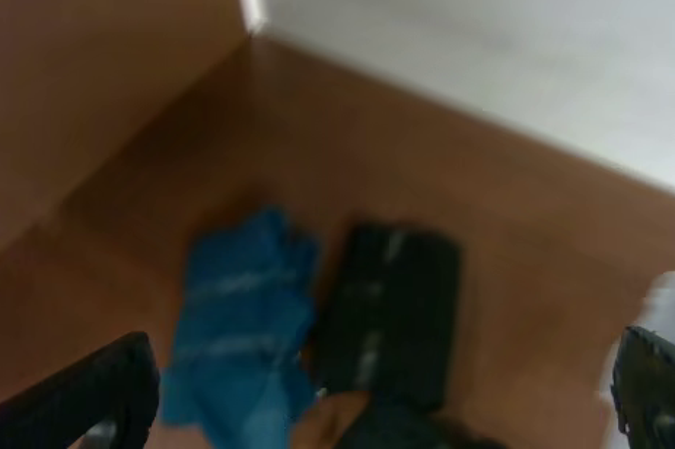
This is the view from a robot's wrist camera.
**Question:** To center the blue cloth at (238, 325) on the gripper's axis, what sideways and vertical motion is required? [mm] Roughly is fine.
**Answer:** left: 143, then down: 238

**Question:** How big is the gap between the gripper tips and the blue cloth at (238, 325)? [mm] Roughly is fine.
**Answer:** 387

